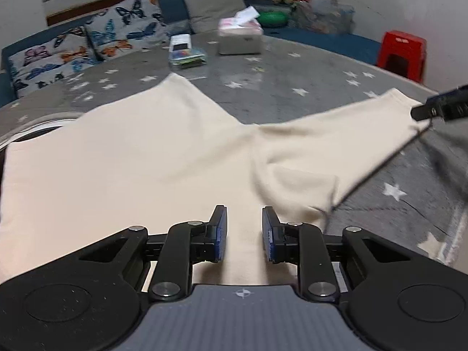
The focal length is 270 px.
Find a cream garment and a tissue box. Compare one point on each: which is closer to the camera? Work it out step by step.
Cream garment: at (153, 158), depth ≈ 25.0 cm
Tissue box: at (237, 39), depth ≈ 50.2 cm
Compare the depths: 25.0 < 50.2
Answer: cream garment
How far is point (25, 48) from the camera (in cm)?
131.9
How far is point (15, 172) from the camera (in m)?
0.228
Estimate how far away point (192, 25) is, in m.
2.140
